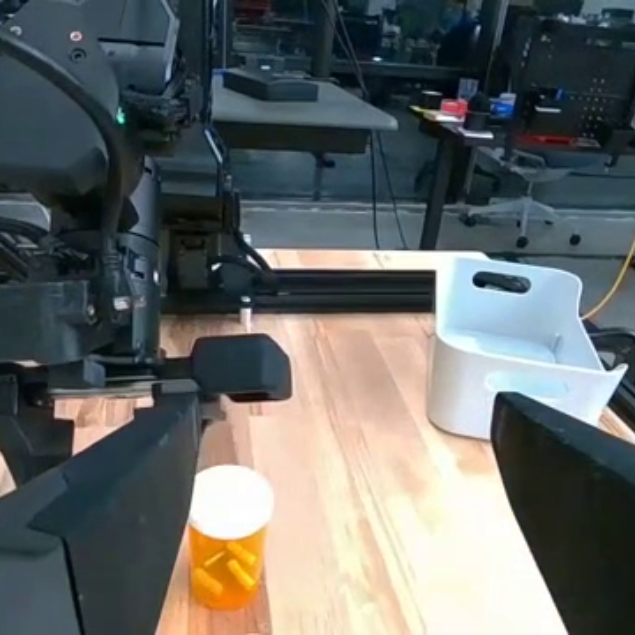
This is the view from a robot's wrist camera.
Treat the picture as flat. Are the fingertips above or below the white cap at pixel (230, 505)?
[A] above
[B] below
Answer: A
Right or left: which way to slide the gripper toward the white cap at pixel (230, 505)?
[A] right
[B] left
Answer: B
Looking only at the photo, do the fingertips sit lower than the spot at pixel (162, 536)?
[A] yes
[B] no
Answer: B
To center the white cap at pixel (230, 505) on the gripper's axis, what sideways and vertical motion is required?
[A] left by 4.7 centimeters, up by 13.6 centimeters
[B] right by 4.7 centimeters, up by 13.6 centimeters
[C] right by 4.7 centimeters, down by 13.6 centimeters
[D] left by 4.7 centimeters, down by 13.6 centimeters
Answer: D
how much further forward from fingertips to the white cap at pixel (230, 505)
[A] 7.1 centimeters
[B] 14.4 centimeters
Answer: B
